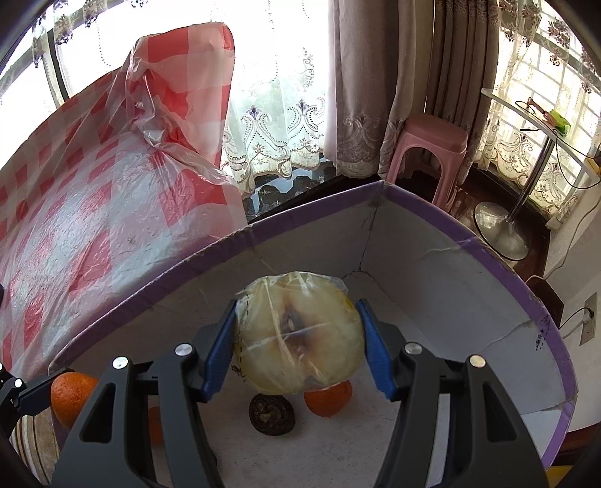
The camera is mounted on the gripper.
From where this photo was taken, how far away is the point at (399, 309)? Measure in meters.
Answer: 0.213 meters.
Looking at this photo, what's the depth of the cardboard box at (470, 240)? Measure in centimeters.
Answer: 12.5 centimeters.
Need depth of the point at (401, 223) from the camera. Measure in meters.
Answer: 0.165 meters.
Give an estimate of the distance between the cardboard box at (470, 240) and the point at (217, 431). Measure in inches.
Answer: 10.1 inches.
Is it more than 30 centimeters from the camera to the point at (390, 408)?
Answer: No.
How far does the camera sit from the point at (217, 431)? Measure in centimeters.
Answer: 14.9 centimeters.
